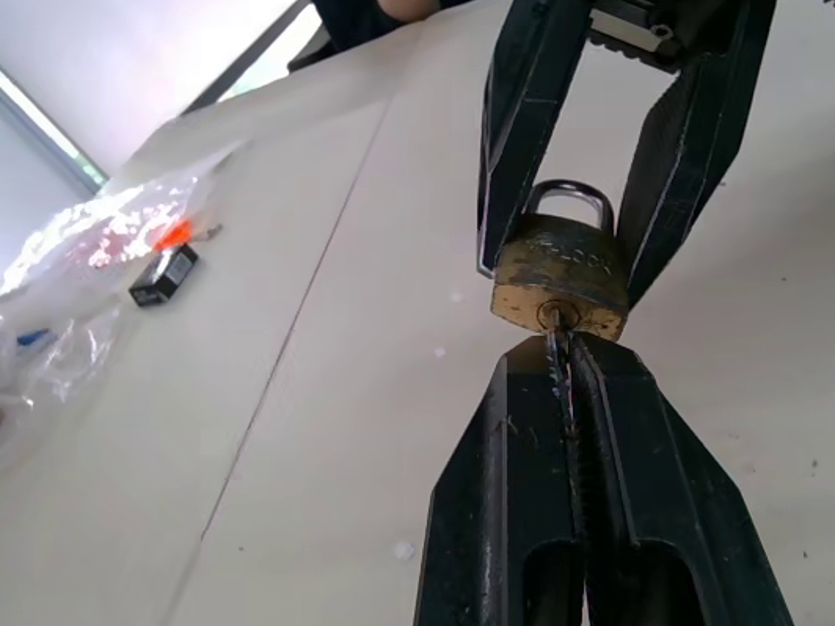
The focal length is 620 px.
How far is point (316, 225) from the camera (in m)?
0.411
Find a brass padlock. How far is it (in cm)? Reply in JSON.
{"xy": [559, 269], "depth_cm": 10.5}
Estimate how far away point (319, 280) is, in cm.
35.8
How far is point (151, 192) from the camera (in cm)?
56.8
